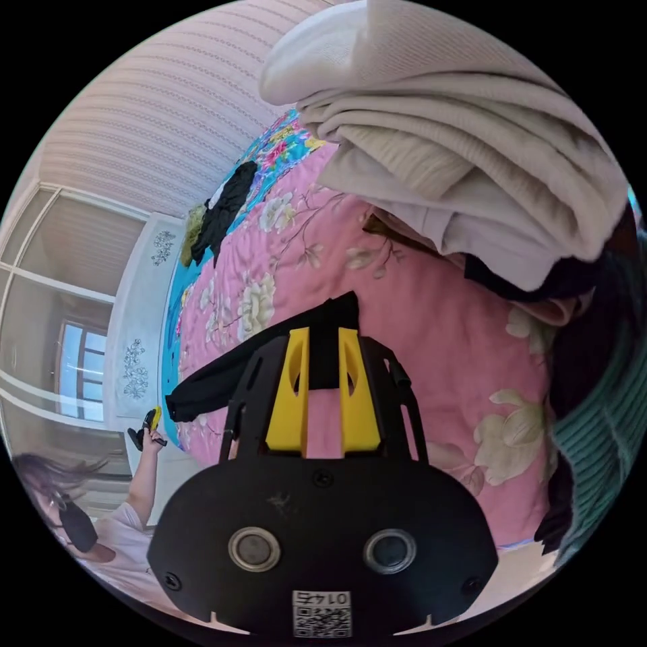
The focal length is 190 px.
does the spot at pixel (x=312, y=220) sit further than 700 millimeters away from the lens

No

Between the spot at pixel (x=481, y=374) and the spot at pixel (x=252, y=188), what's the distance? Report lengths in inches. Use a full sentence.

distance from the spot at pixel (x=481, y=374) to the spot at pixel (x=252, y=188) is roughly 37.7 inches

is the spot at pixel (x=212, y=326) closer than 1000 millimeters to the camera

Yes

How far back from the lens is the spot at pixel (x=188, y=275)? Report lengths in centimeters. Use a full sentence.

The spot at pixel (x=188, y=275) sits 108.5 centimeters from the camera.

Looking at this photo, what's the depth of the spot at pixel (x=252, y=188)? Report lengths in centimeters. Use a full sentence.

From where the picture was taken, the spot at pixel (x=252, y=188) is about 65.9 centimeters away.

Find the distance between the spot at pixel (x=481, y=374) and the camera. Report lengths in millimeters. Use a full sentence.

The spot at pixel (x=481, y=374) appears at a camera distance of 147 millimeters.

